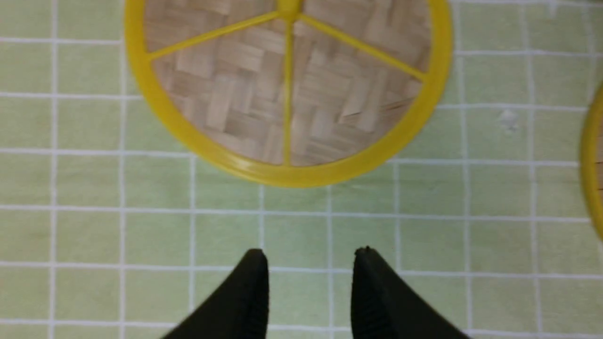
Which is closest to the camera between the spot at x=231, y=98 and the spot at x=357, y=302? spot at x=357, y=302
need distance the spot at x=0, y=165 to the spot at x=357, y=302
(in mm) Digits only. 289
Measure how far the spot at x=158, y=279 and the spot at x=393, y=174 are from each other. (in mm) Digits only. 177
